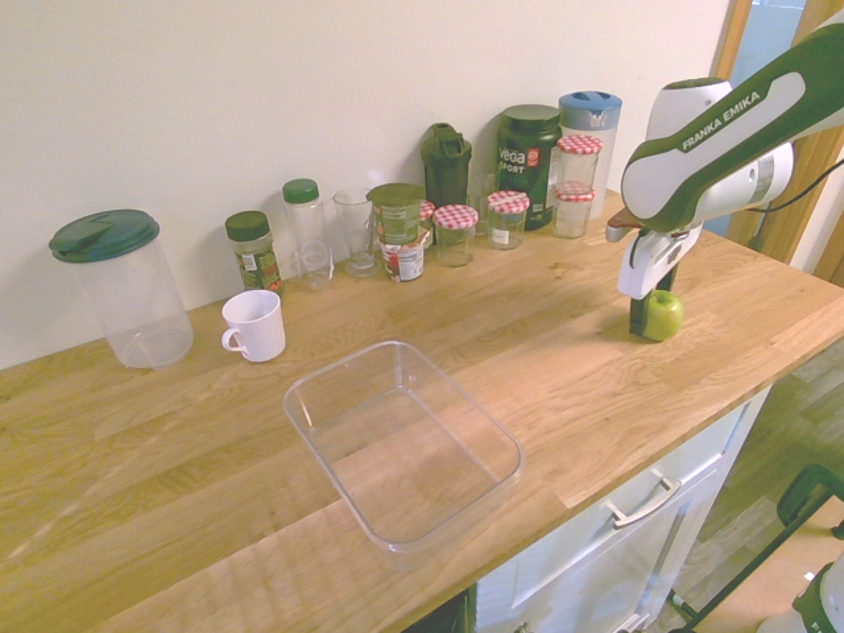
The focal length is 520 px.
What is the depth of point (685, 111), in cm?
58.6
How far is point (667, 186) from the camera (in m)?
0.515
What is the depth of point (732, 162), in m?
0.455
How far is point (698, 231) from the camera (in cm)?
76.3
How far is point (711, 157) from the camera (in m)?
0.469
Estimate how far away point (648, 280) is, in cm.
67.3
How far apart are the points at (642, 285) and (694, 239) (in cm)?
16.9
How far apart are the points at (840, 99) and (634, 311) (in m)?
0.405
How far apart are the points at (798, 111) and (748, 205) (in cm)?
17.3
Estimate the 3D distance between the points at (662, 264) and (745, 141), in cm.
27.4
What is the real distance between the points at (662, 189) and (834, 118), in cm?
14.7
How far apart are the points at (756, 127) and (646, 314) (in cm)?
35.4
